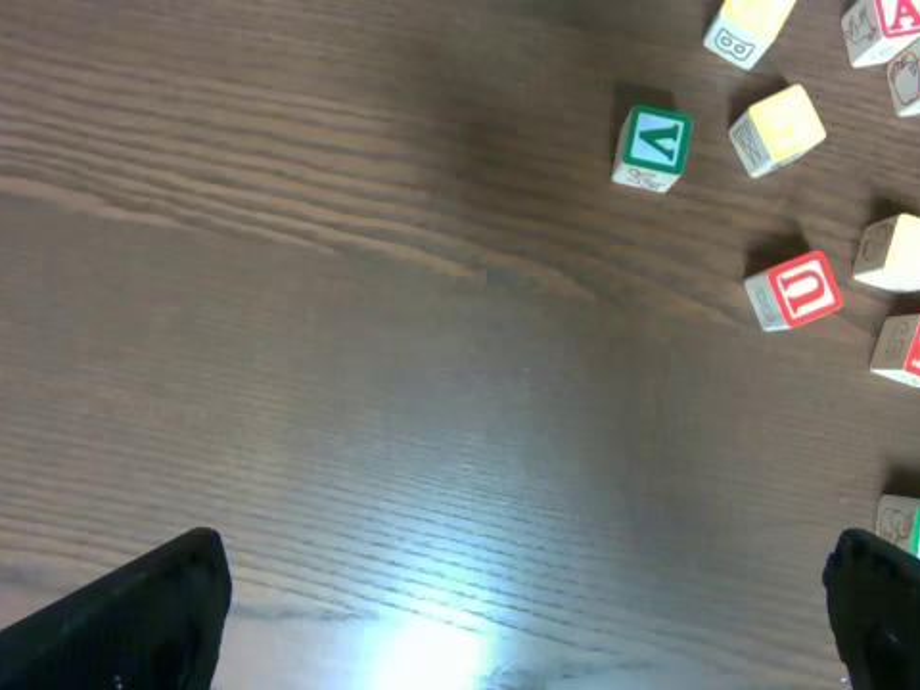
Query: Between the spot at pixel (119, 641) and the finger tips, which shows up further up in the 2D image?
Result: In the 2D image, the finger tips appear further up.
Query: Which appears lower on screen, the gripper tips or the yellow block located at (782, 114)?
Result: In the photo, the gripper tips appear lower than the yellow block located at (782, 114).
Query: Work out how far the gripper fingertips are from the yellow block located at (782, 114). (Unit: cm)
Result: 28.1cm away.
